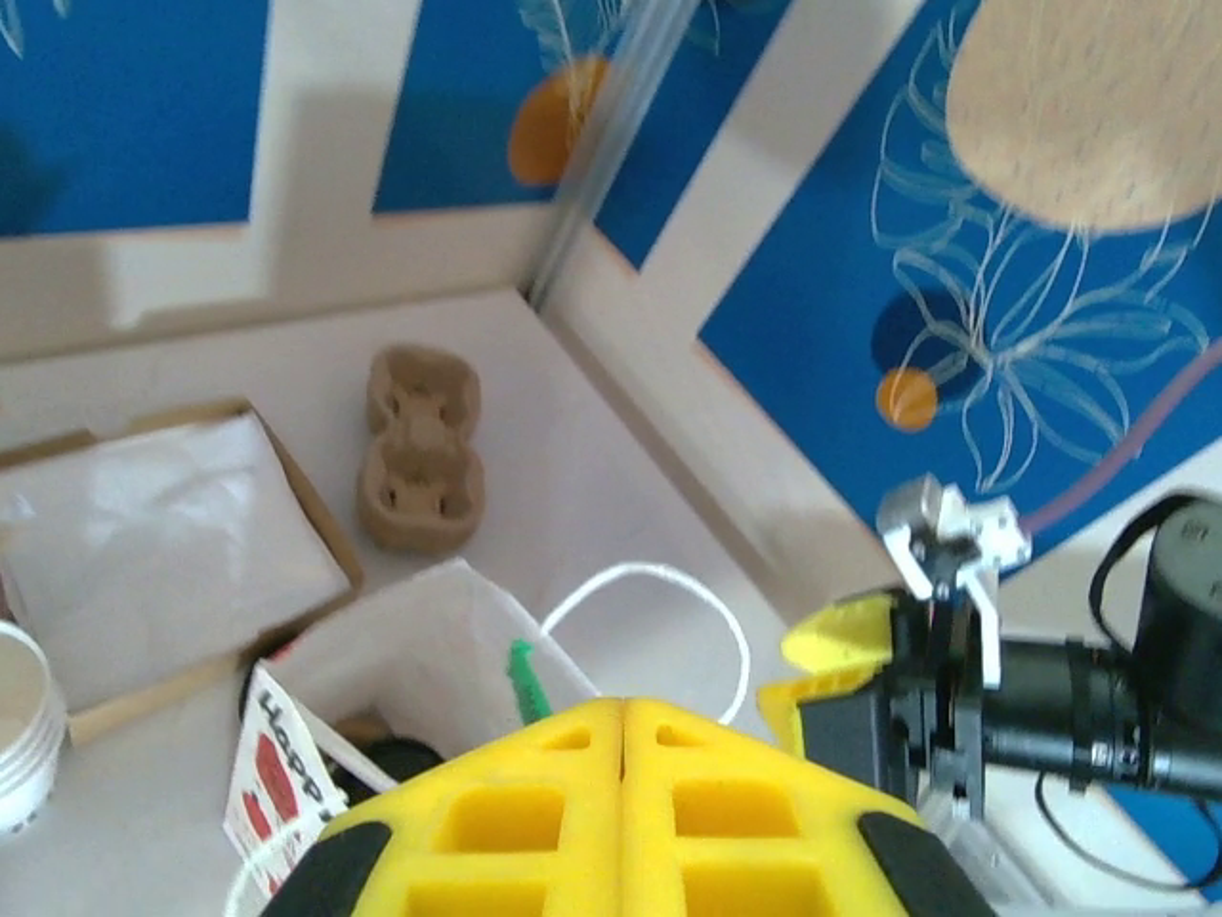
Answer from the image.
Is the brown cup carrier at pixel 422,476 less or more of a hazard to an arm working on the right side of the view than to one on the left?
less
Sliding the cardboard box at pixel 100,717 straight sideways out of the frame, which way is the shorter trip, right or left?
left
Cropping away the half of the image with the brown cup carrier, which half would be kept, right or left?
right
